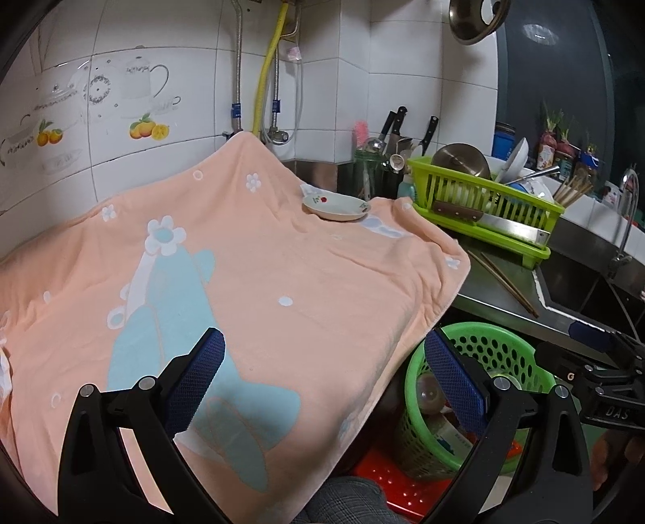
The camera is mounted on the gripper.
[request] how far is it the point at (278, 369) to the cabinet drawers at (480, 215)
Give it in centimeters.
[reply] I'd need a view that shows the cabinet drawers, and this one doesn't.
